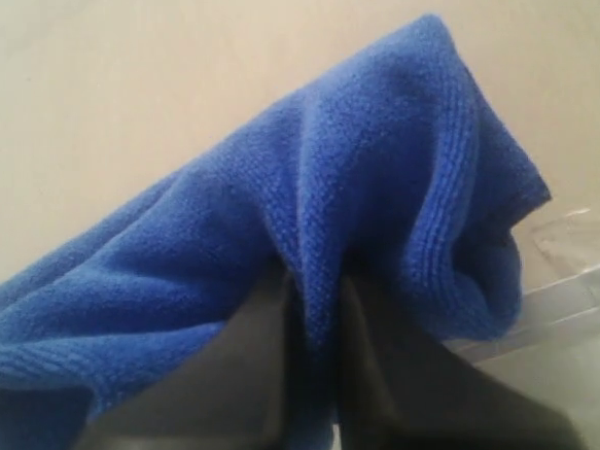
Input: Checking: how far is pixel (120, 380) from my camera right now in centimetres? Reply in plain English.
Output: The distance from the camera to pixel (120, 380) is 10.0 cm.
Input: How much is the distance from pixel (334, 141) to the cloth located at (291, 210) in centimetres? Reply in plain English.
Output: The estimated distance from the cloth located at (291, 210) to pixel (334, 141) is 1.7 cm.
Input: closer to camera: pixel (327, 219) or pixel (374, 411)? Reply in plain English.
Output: For pixel (327, 219) versus pixel (374, 411), closer to the camera is pixel (374, 411).
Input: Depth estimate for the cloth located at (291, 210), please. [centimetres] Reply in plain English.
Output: The cloth located at (291, 210) lies at roughly 10.6 cm from the camera.
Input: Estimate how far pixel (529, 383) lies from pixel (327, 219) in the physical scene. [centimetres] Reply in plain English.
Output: distance from pixel (327, 219) to pixel (529, 383) is roughly 8.9 cm
